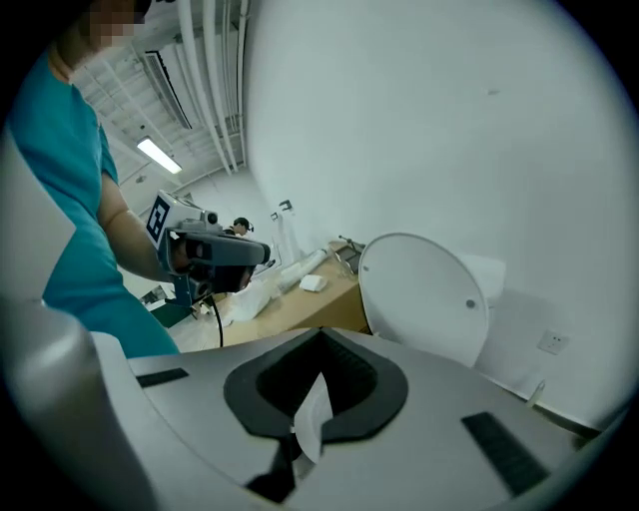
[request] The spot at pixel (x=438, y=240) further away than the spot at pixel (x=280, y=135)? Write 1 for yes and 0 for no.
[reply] 0
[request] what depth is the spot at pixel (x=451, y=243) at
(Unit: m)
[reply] 0.365 metres
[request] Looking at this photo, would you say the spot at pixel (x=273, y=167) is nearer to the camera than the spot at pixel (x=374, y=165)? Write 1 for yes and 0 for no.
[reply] 0
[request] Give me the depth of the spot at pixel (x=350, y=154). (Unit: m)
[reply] 0.542 metres
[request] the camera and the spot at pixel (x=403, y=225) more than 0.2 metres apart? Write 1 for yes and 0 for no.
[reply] 1
